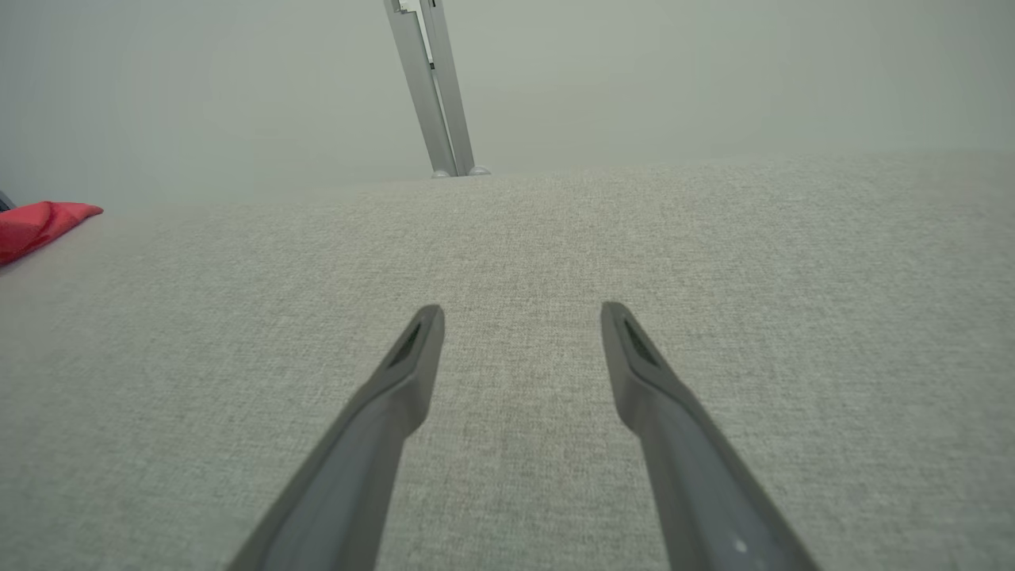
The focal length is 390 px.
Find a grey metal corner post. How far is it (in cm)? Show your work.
Position in the image: (438, 104)
Edges: (410, 93), (457, 81)
Size in the image = √((457 − 410)² + (93 − 81)²) = 49 px
True size ≈ 7.4 cm
Distance = focal length × true size / size in the image = 390 × 7.4 / 49 = 58.9 cm
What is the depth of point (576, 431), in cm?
13.2
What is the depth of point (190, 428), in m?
0.155
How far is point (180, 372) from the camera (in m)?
0.181
